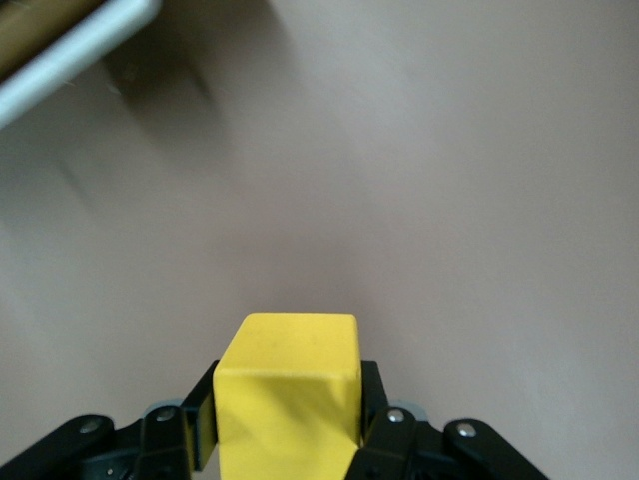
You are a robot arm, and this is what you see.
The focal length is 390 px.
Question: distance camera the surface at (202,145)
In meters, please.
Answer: 0.38

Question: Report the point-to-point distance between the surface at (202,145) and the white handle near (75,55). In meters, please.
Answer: 0.16

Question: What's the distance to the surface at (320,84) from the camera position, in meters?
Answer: 0.36

